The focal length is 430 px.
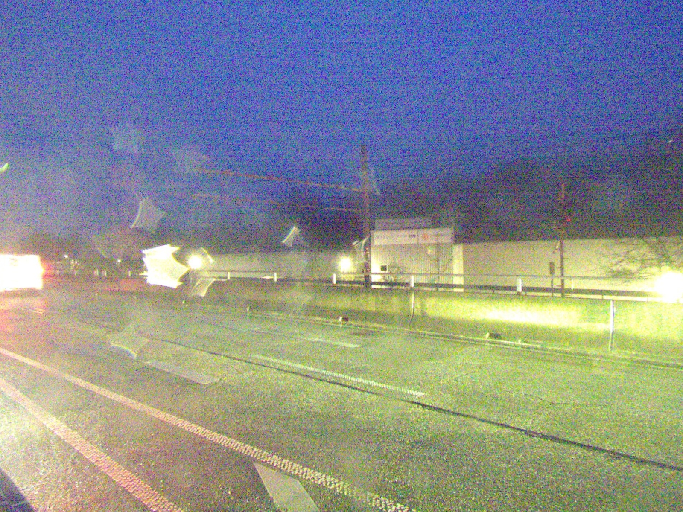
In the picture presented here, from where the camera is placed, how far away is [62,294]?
68.7 feet

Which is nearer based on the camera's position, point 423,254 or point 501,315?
point 501,315

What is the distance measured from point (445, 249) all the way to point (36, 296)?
40827 mm

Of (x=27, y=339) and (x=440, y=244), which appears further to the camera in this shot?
(x=440, y=244)

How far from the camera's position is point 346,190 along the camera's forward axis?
28.8 metres

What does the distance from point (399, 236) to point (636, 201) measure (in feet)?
89.5

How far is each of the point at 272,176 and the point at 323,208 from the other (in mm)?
4423

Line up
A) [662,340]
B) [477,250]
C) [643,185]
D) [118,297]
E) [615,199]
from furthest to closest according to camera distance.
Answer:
[477,250], [615,199], [643,185], [118,297], [662,340]

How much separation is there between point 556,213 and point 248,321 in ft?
34.8

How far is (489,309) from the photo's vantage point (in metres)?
7.99

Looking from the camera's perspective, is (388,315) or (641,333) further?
(388,315)

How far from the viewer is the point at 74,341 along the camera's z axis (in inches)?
320

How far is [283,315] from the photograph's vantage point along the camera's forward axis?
11.3 metres

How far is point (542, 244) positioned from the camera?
140ft

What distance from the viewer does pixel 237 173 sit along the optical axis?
832 inches

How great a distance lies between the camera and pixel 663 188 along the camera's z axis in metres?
23.1

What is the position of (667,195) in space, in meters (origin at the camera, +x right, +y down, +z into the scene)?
(17.12, -3.09, 23.16)

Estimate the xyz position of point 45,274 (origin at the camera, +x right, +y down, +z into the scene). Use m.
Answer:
(-13.41, 0.79, 18.70)

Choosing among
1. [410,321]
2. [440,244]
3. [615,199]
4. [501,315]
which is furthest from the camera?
[440,244]

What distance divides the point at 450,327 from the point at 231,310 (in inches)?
273

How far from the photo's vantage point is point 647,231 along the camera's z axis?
946 inches

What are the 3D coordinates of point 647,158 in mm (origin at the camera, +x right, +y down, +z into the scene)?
(17712, -5497, 25462)

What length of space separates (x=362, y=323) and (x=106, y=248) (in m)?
74.1
